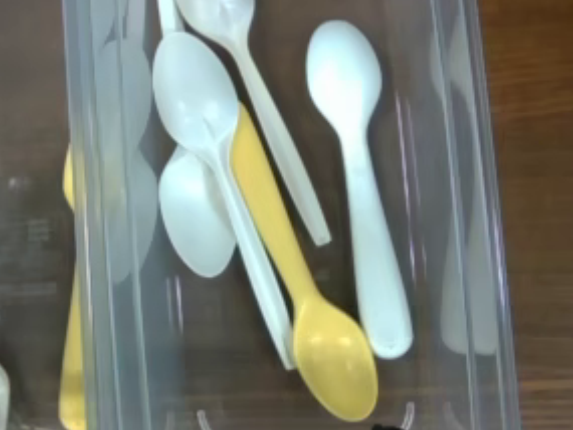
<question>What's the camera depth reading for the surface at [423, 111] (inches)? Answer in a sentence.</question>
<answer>The z-distance from the camera to the surface at [423, 111] is 12.6 inches.</answer>
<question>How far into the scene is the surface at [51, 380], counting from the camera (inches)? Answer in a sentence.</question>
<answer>The surface at [51, 380] sits 12.2 inches from the camera.</answer>
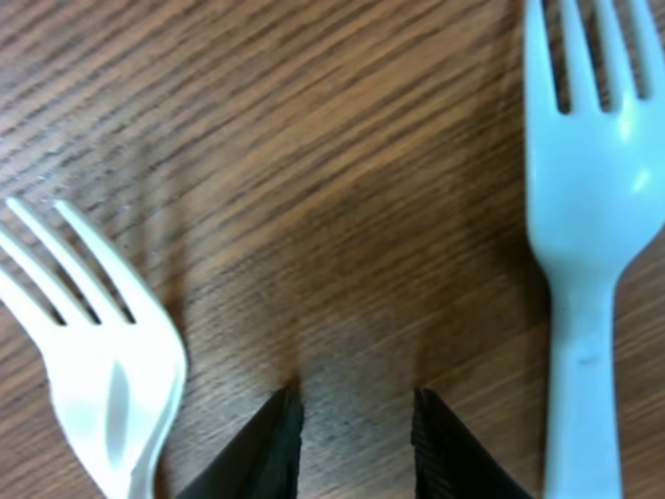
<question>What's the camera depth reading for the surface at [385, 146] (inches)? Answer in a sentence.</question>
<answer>The z-distance from the camera to the surface at [385, 146] is 3.1 inches.</answer>
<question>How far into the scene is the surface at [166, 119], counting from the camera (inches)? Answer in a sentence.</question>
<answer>The surface at [166, 119] sits 3.0 inches from the camera.</answer>
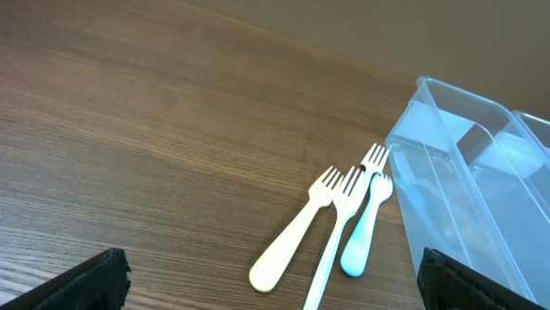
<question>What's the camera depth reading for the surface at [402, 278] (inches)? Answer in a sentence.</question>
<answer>The z-distance from the camera to the surface at [402, 278] is 10.9 inches.</answer>
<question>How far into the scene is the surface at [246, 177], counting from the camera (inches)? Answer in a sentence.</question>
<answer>The surface at [246, 177] sits 12.0 inches from the camera.</answer>
